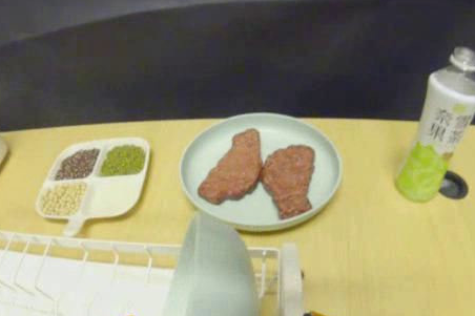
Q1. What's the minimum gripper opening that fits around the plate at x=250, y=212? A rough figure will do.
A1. 20 cm

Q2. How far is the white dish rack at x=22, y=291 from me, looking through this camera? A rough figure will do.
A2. 32 cm

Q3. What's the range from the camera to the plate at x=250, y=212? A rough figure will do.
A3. 39 cm

